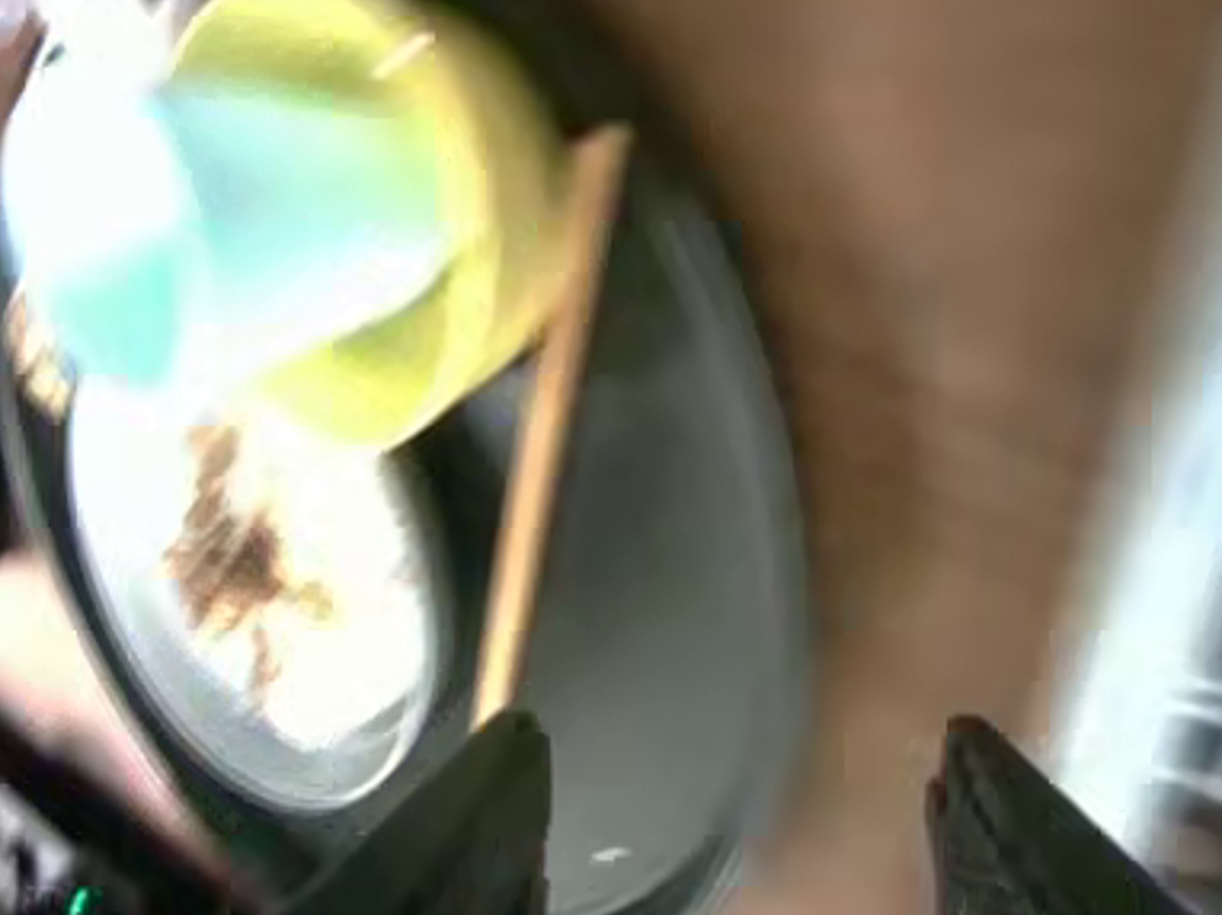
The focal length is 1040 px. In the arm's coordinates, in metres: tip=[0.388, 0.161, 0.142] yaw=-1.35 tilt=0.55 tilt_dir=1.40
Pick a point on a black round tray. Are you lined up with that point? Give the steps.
Black round tray: pixel (666, 679)
Where the gripper would land: (1082, 414)
Offset right in the image ≈ -0.107 m
Offset up in the image ≈ -0.092 m
Image right, in the arm's axes = (cos(yaw), sin(yaw)) = (cos(-1.35), sin(-1.35)) = (0.219, -0.976)
Image up, in the arm's axes = (-sin(yaw), cos(yaw)) = (0.976, 0.219)
Move = offset right · image right + offset up · image up = -0.107 · (0.219, -0.976) + (-0.092) · (0.976, 0.219) = (-0.113, 0.084) m
Goal = tip + move = (0.388, 0.161) + (-0.113, 0.084) = (0.275, 0.245) m
Length of the move = √((-0.113)² + 0.084²) = 0.141 m
Lined up (within 0.02 m)? 0.141 ≥ 0.02, so no
